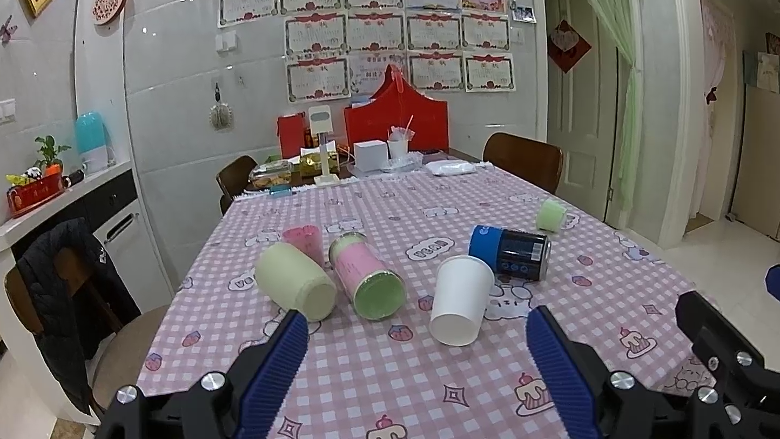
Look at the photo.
Operator: If the robot picked up the white paper cup near (465, 278), which horizontal direction would it need to carry it to reach the small pink cup near (306, 239)?
a) left
b) right
Robot: a) left
Operator: Is the width of the white paper cup near (465, 278) shorter than 3.8 centimeters?
a) Yes
b) No
Robot: b) No
Operator: Camera-relative depth: does the small pink cup near (306, 239) move closer or farther to get to the red holder near (396, 102)?
a) closer
b) farther
Robot: b) farther
